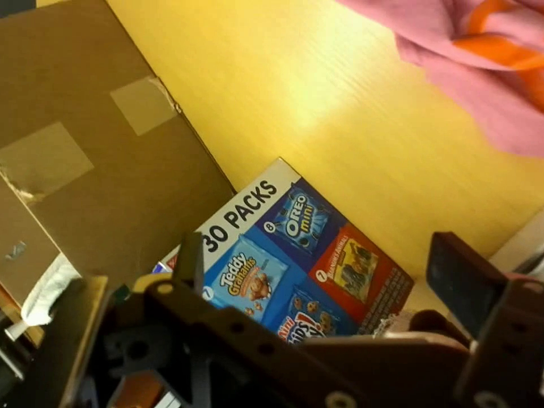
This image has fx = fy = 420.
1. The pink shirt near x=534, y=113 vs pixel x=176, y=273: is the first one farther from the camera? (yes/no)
Yes.
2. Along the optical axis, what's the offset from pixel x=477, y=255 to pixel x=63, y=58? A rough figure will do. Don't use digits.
Thirty-eight centimetres.
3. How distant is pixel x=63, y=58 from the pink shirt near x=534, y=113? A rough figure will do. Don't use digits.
Fifty-two centimetres.
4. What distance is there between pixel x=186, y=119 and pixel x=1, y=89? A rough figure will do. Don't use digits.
Twenty-five centimetres.
